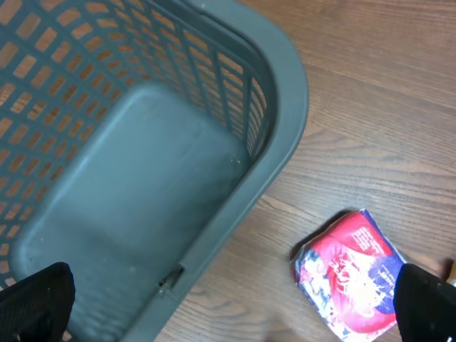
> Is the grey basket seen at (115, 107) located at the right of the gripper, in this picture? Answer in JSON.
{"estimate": false}
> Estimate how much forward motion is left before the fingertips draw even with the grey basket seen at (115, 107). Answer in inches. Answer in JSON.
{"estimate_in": 15.5}
